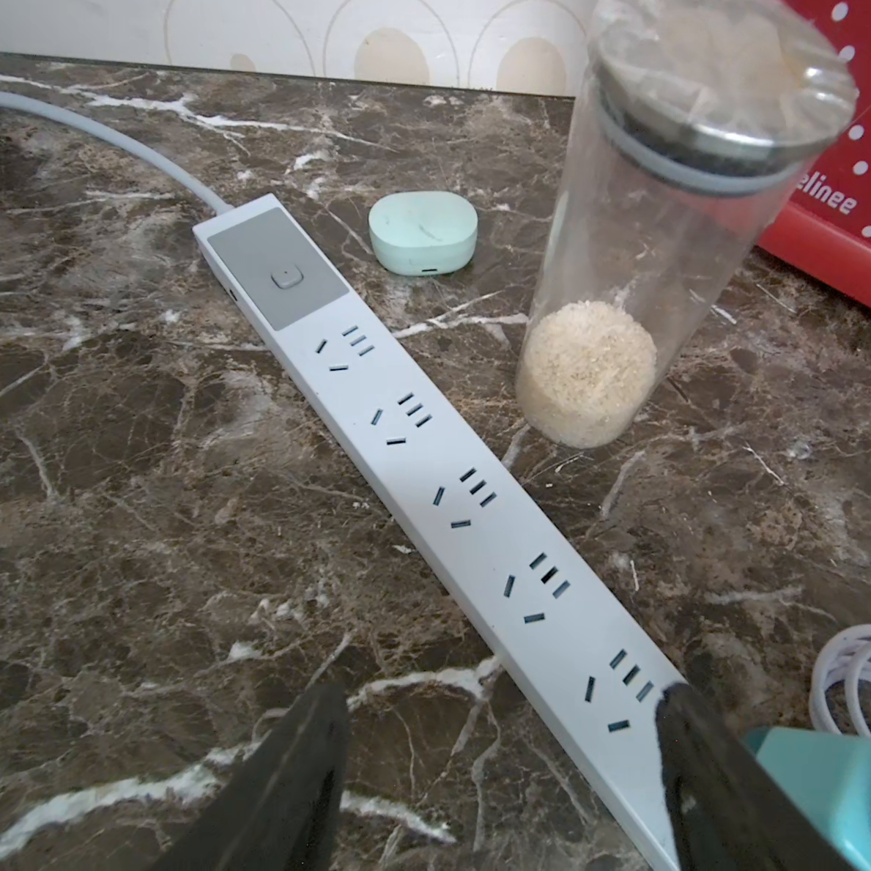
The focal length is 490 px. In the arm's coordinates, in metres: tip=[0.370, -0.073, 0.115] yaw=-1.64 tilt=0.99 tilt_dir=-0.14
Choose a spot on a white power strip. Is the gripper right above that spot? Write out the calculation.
White power strip: at (472, 495)
Going straight down, the gripper lands at: (467, 719)
Gap right in the image ≈ -0.002 m
Gap up in the image ≈ 0.072 m
Image right, in the arm's axes = (cos(yaw), sin(yaw)) = (cos(-1.64), sin(-1.64)) = (-0.069, -0.998)
Image up, in the arm's axes = (-sin(yaw), cos(yaw)) = (0.998, -0.069)
Move = gap right × image right + gap up × image up = -0.002 × (-0.069, -0.998) + 0.072 × (0.998, -0.069) = (0.072, -0.003) m
Goal = tip + move = (0.370, -0.073) + (0.072, -0.003) = (0.442, -0.076) m
Distance to move = √(0.072² + (-0.003)²) = 0.072 m
Lined up (within 0.02 m)? 0.072 ≥ 0.02, so no
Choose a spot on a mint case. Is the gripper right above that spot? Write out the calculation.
Mint case: at (421, 231)
Going straight down, the gripper lands at: (467, 719)
Gap right in the image ≈ -0.033 m
Gap up in the image ≈ 0.213 m
Image right, in the arm's axes = (cos(yaw), sin(yaw)) = (cos(-1.64), sin(-1.64)) = (-0.069, -0.998)
Image up, in the arm's axes = (-sin(yaw), cos(yaw)) = (0.998, -0.069)
Move = gap right × image right + gap up × image up = -0.033 × (-0.069, -0.998) + 0.213 × (0.998, -0.069) = (0.215, 0.018) m
Goal = tip + move = (0.370, -0.073) + (0.215, 0.018) = (0.585, -0.055) m
Distance to move = √(0.215² + 0.018²) = 0.216 m
Lined up (within 0.02 m)? 0.216 ≥ 0.02, so no
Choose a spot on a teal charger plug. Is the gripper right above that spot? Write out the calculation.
Teal charger plug: at (845, 790)
Going straight down, the gripper lands at: (467, 719)
Gap right in the image ≈ 0.090 m
Gap up in the image ≈ -0.016 m
Image right, in the arm's axes = (cos(yaw), sin(yaw)) = (cos(-1.64), sin(-1.64)) = (-0.069, -0.998)
Image up, in the arm's axes = (-sin(yaw), cos(yaw)) = (0.998, -0.069)
Move = gap right × image right + gap up × image up = 0.090 × (-0.069, -0.998) + (-0.016) × (0.998, -0.069) = (-0.022, -0.089) m
Goal = tip + move = (0.370, -0.073) + (-0.022, -0.089) = (0.348, -0.162) m
Distance to move = √((-0.022)² + (-0.089)²) = 0.092 m
Lined up (within 0.02 m)? 0.092 ≥ 0.02, so no
